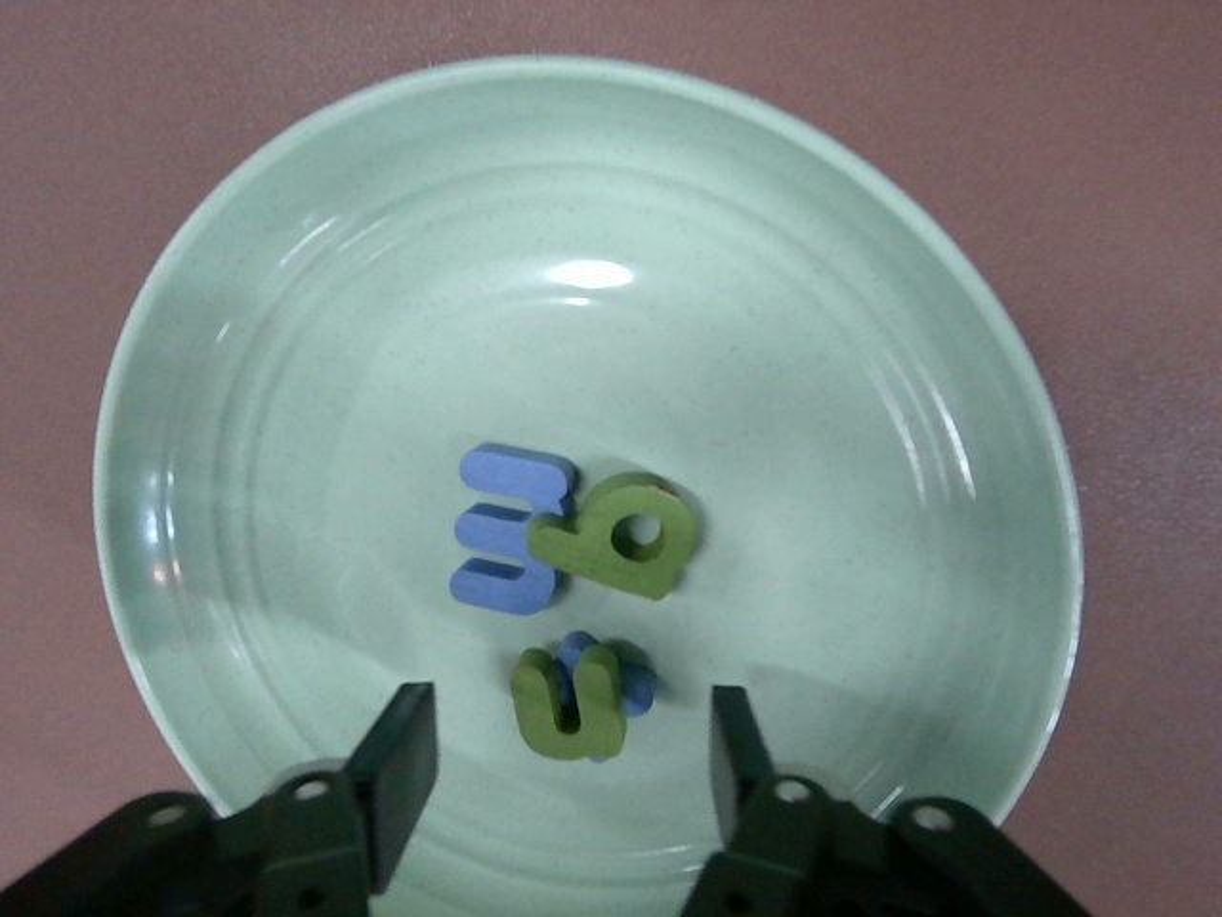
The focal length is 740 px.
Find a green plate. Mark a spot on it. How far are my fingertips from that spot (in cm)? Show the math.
Where the fingertips would meet: pixel (570, 746), depth: about 16.4 cm
Green plate: pixel (955, 342), depth: about 12.8 cm
Forward = object depth - fingertip depth = 12.8 - 16.4 = -3.6 cm
Right of the fingertips: about 6.9 cm
Down from the fingertips: about -8.4 cm
Total distance = sqrt(forward^2 + right^2 + down^2) = sqrt((-3.6)^2 + 6.9^2 + (-8.4)^2) = 11.5 cm
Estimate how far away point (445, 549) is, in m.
0.17
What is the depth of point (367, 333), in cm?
16.2
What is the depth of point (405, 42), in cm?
15.1
